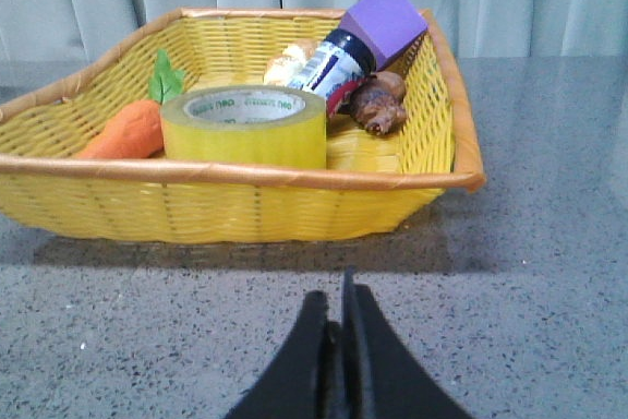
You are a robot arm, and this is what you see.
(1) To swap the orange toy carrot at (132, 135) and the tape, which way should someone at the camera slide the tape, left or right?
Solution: Left
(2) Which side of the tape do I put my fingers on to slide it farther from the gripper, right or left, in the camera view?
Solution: Right
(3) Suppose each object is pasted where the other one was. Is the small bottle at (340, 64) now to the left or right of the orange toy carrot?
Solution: Left
